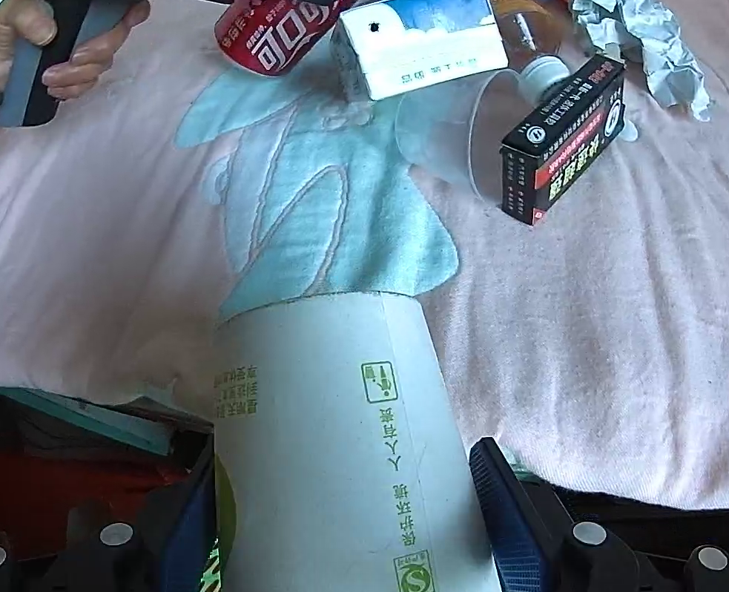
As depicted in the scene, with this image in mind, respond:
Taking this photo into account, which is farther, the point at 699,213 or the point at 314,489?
the point at 699,213

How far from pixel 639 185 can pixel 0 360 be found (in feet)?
1.239

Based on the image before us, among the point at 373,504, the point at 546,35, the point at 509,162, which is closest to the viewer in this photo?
the point at 373,504

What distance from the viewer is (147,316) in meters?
0.203

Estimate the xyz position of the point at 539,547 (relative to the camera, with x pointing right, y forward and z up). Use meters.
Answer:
(0.033, 0.070, -0.045)

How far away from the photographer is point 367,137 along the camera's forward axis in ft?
0.820

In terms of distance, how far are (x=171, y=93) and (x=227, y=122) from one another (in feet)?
0.255

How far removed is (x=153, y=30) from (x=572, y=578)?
51.4cm

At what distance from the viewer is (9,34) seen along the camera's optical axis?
0.159 metres

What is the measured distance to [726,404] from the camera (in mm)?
149

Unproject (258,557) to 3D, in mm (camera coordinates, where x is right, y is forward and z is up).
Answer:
(-21, 79, -52)

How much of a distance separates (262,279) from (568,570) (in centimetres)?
17.9

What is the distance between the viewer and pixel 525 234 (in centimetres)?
20.6

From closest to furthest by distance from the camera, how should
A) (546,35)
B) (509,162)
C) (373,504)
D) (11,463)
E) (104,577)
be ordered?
1. (104,577)
2. (373,504)
3. (509,162)
4. (546,35)
5. (11,463)

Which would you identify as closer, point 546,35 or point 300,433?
point 300,433

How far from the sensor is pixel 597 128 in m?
0.205

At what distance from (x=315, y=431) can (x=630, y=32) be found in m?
0.289

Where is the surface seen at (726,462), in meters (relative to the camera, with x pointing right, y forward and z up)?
(0.152, 0.136, -0.065)

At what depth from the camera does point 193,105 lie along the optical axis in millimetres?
292

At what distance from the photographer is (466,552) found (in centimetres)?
8.0

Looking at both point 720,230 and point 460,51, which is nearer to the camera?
point 460,51

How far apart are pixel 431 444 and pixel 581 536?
3.7 cm

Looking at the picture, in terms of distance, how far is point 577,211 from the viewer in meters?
0.208
